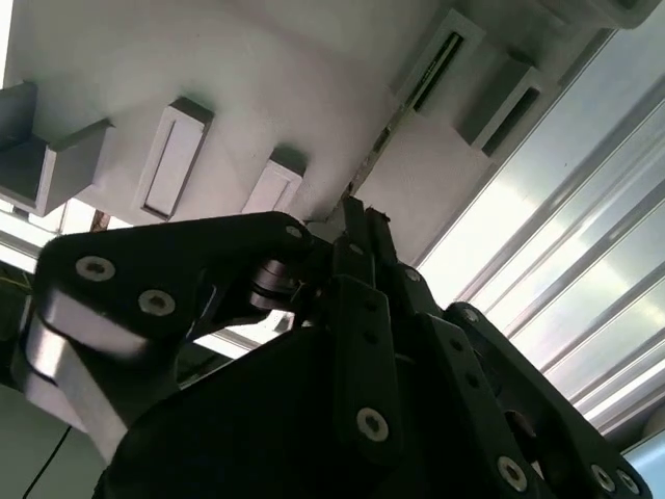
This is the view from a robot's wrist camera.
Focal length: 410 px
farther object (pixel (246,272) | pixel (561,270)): pixel (561,270)
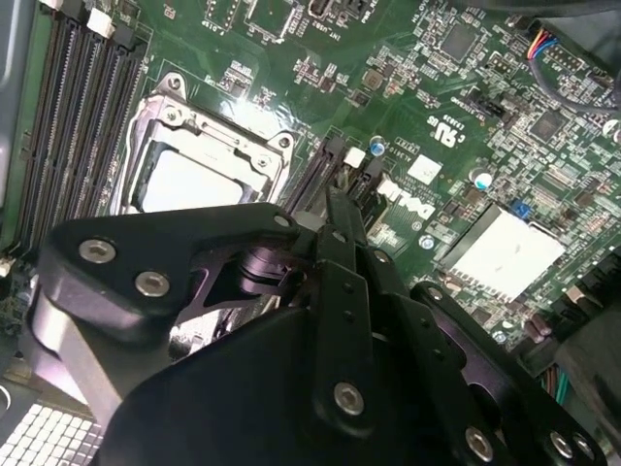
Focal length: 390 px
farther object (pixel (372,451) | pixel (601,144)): pixel (601,144)
